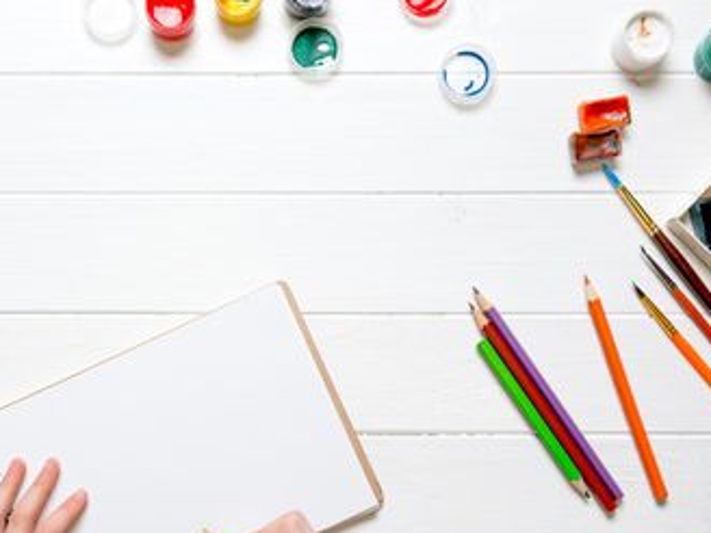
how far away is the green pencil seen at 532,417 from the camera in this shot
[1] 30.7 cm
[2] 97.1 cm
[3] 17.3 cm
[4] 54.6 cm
2
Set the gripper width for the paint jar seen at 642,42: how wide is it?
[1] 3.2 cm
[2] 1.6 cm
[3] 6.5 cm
1
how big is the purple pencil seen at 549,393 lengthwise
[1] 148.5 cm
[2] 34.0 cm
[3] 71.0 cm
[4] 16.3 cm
4
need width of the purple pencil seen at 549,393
0.7 cm
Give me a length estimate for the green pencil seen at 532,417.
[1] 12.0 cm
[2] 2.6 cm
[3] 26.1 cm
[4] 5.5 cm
1
